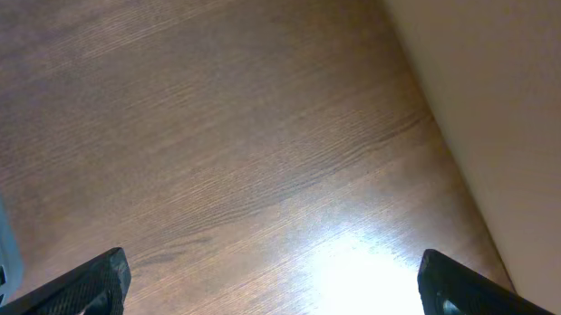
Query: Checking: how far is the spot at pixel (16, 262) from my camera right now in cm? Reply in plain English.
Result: The spot at pixel (16, 262) sits about 33.8 centimeters away.
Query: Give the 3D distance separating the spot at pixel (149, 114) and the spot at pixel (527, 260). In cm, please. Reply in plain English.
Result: That's roughly 55.9 centimeters.
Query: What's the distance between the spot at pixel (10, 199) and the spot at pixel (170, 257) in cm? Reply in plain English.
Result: Best guess: 20.1 centimeters.
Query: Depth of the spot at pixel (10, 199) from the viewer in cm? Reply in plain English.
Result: Estimated at 34.3 centimeters.
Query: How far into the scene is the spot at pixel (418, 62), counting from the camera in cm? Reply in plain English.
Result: The depth is 43.5 centimeters.
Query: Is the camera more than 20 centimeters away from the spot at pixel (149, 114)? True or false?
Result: True
